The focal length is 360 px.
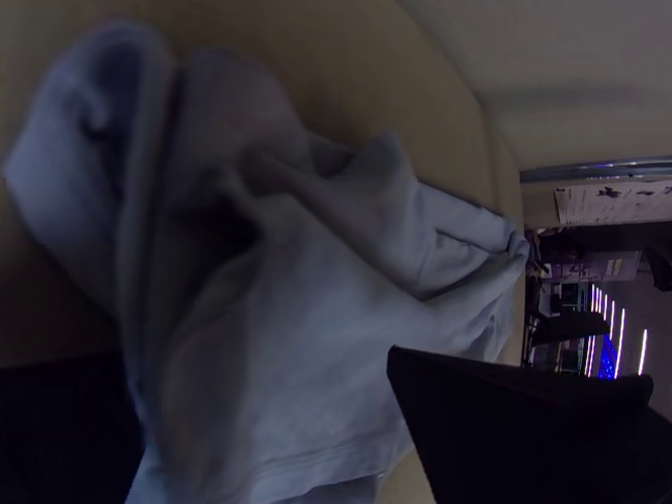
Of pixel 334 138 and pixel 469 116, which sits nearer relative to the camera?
pixel 334 138

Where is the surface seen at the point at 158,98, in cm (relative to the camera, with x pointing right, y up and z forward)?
(-5.4, 5.0, 9.6)

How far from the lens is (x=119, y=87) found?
8.8 cm

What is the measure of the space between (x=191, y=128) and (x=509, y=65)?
48.7 centimetres

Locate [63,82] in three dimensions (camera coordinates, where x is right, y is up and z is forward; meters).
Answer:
(-0.078, 0.052, 0.074)

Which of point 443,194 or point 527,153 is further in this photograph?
point 527,153

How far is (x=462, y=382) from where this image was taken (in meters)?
0.070

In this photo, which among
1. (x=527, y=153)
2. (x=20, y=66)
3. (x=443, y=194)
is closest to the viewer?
(x=20, y=66)

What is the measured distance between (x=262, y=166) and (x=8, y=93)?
8.9 centimetres

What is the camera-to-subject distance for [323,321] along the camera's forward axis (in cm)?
12.2

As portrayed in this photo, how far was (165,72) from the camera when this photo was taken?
0.319ft

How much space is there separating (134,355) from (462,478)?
0.295 ft

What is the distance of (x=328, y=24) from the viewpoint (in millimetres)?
180

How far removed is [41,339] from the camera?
7.2 centimetres

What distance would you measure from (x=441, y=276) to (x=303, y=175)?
0.166 meters

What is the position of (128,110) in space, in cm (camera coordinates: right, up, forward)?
(-6.2, 4.5, 9.1)

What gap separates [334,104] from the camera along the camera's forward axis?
0.180 meters

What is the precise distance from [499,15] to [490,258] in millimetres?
285

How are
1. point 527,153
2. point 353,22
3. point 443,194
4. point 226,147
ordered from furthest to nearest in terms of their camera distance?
1. point 527,153
2. point 443,194
3. point 353,22
4. point 226,147

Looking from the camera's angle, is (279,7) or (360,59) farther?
(360,59)

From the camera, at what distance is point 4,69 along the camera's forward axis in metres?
0.057

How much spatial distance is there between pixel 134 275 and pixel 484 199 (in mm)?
443

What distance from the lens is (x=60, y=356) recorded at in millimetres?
76
